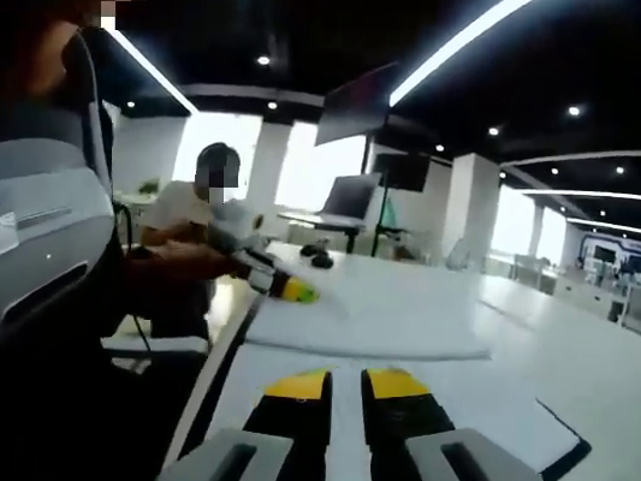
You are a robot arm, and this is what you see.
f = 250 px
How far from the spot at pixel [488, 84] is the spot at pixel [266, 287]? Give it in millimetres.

Around 3511 millimetres.

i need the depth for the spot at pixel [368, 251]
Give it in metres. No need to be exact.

Roughly 2.52 metres.

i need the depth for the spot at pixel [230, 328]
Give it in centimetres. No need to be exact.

Close to 27 centimetres.

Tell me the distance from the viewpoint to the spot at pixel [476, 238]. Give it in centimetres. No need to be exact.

Estimated at 413 centimetres.

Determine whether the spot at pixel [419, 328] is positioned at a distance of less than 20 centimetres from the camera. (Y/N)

N.

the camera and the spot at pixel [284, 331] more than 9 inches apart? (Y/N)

Y.

